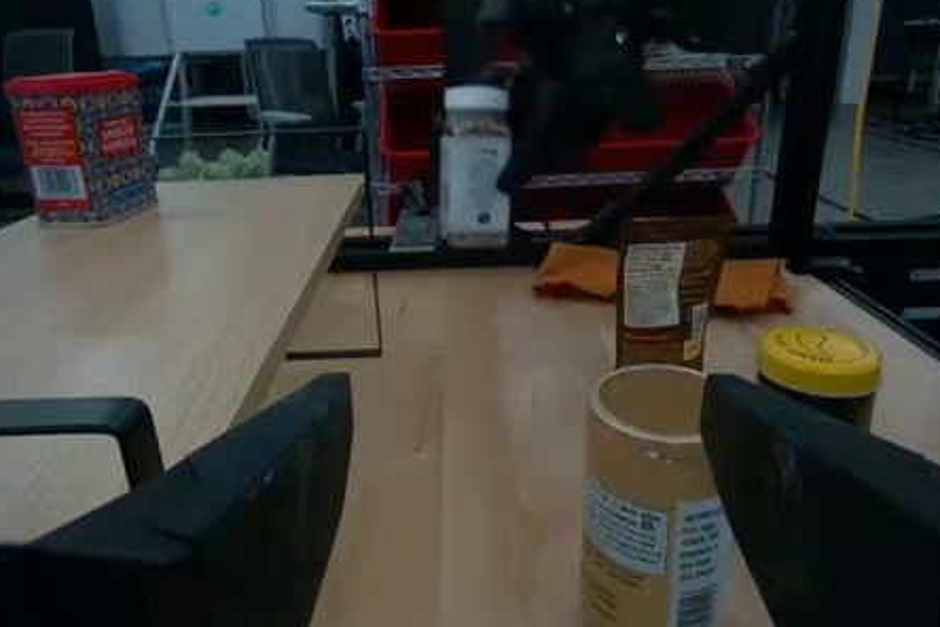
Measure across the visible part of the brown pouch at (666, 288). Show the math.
Physical span ≈ 6.5 cm
Opposite edges: (616, 286), (713, 291)
Apparent span = √((713 - 616)² + (291 - 286)²) = 97 px
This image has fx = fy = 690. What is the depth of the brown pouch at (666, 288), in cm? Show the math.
Distance from the camera = focal length · physical span / apparent span = 690 · 6.5 / 97 = 46.2 cm
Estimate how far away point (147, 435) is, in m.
0.132
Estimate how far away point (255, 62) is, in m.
3.475
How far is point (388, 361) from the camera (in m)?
0.547
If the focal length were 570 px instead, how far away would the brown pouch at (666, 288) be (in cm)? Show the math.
Distance from the camera = focal length · physical span / apparent span = 570 · 6.5 / 97 = 38.2 cm
